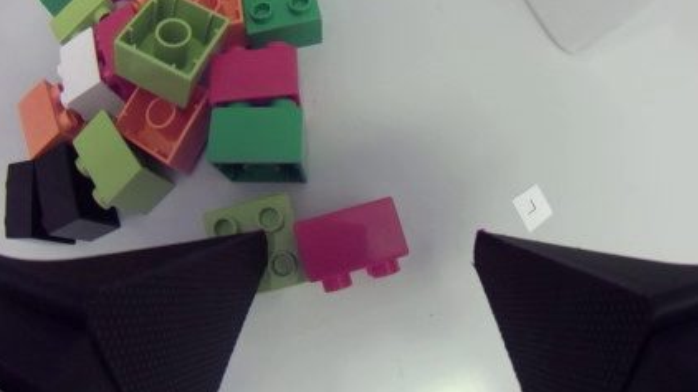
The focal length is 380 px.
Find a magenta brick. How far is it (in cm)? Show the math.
Position in the image: (351, 239)
Endpoints: (301, 260), (403, 231)
Span in the image = √((403 - 301)² + (260 - 231)²) = 106 px
Physical span ≈ 3.2 cm
Depth = focal length · physical span / span in the image = 380 · 3.2 / 106 = 11.5 cm
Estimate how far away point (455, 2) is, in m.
0.181
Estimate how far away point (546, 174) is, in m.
0.158
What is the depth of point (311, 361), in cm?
12.5
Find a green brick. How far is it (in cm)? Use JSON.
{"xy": [263, 214], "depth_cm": 12.3}
